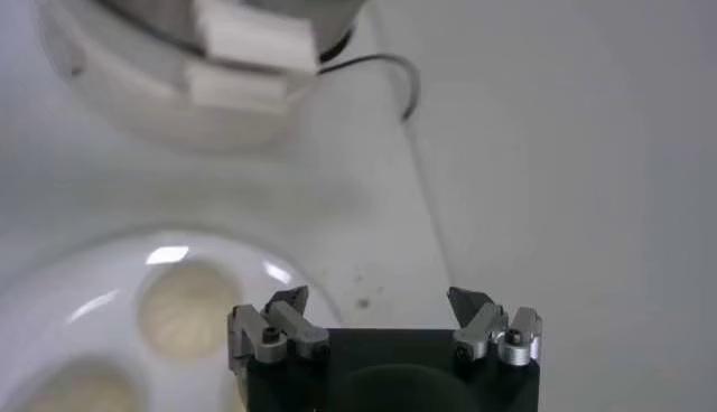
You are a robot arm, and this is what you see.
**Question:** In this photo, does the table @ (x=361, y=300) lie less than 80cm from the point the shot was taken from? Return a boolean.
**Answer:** True

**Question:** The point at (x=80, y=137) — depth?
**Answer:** That's 35.0cm.

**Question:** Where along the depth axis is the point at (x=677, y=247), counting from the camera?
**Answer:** I'd estimate 30.6cm.

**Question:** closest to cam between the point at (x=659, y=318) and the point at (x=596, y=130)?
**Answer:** The point at (x=659, y=318).

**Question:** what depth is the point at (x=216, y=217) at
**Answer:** Close to 37.6cm.

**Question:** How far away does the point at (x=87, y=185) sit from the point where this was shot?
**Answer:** 33.7cm from the camera.

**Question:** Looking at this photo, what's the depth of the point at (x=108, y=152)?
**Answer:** It's roughly 35.6cm from the lens.

